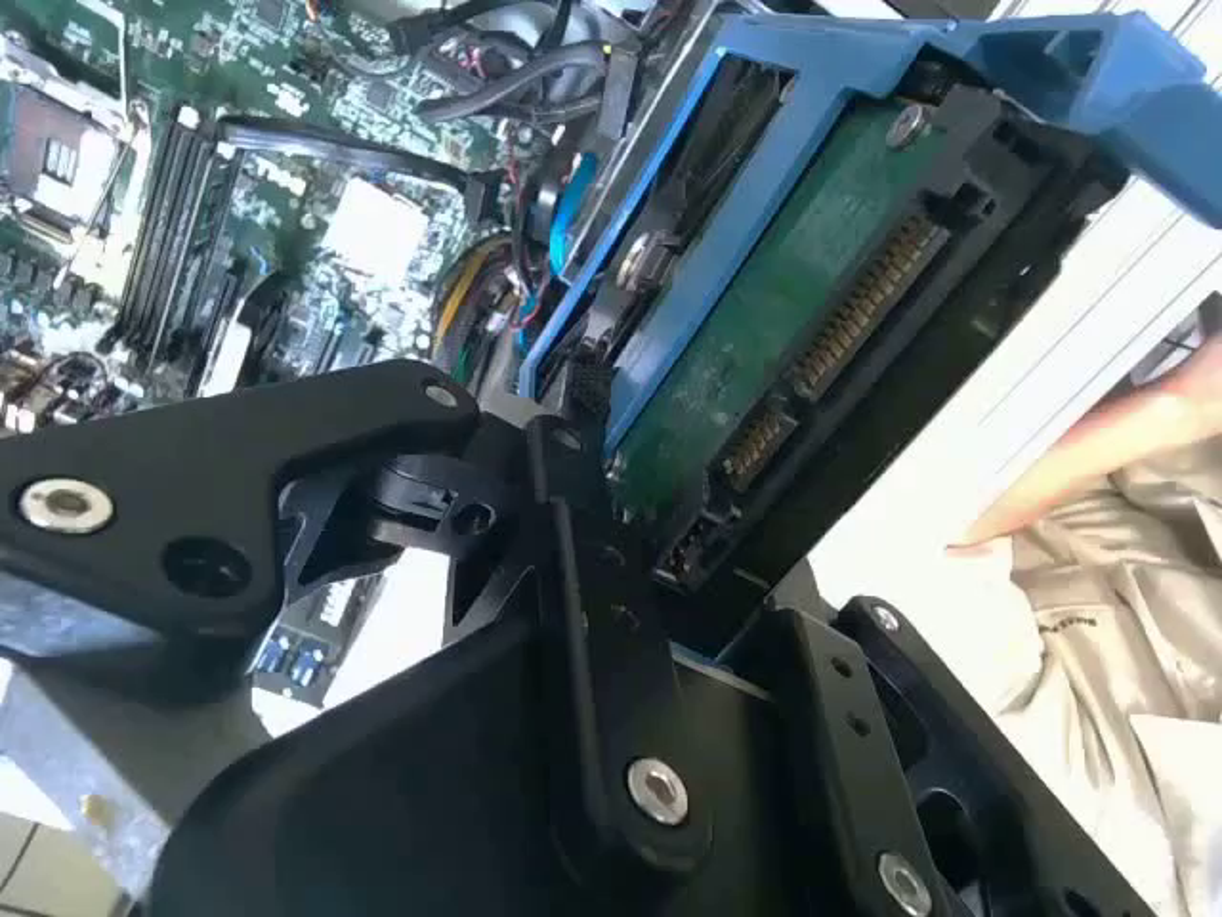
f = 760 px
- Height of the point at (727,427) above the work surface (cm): 32.3
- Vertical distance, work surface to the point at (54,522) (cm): 36.3
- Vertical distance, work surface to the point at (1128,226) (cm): 0.0
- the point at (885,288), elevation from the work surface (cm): 33.0
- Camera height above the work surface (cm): 41.3
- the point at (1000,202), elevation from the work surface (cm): 33.2
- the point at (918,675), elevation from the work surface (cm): 34.5
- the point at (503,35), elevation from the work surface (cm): 0.0
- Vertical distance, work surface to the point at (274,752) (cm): 37.5
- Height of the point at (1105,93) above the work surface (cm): 33.5
